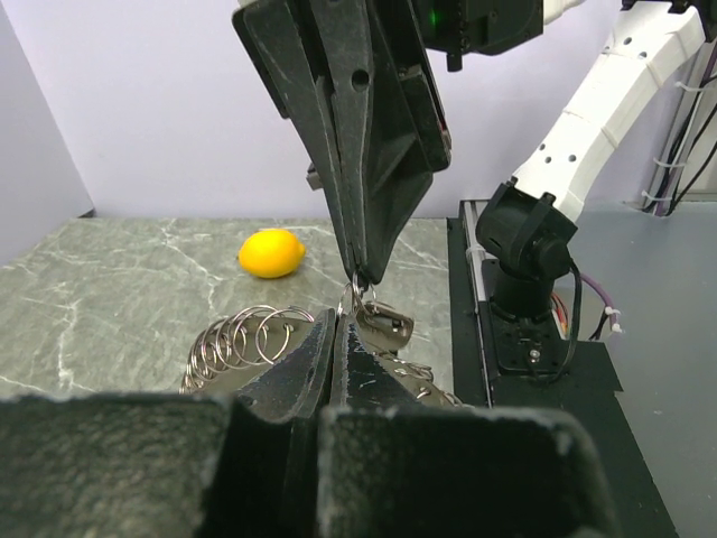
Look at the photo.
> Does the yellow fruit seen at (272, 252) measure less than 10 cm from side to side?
yes
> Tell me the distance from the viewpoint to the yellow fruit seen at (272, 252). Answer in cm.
59
